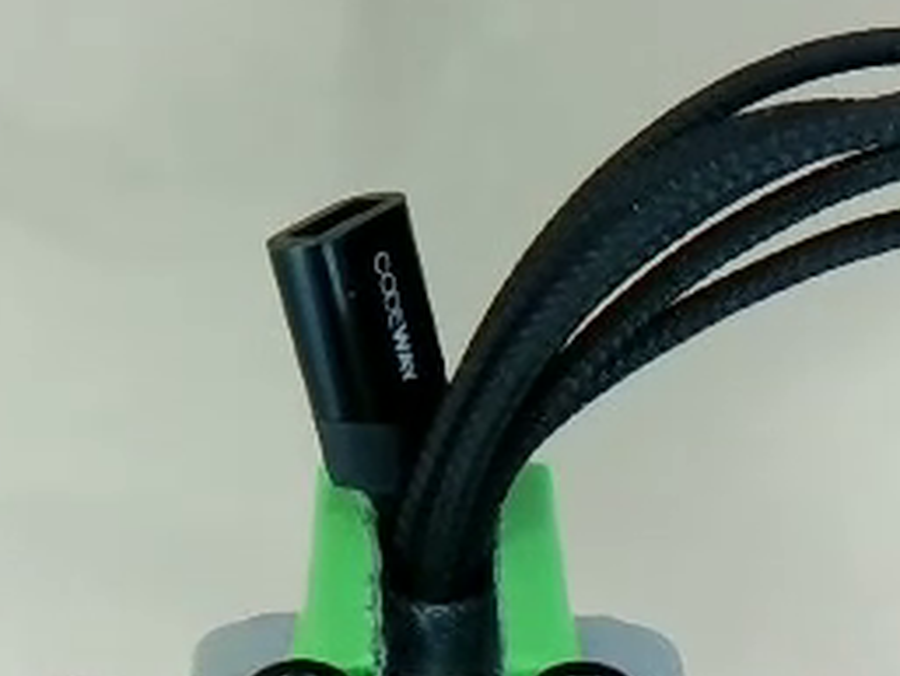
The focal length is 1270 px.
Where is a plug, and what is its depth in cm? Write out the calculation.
Pixel: (355, 334)
Opposite edges: (301, 377), (436, 342)
Size in the image = √((436 - 301)² + (377 - 342)²) = 139 px
True size ≈ 1.6 cm
Depth = focal length × true size / size in the image = 1270 × 1.6 / 139 = 14.6 cm
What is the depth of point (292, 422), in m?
0.311
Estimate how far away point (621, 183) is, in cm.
13.3
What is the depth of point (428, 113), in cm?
30.1
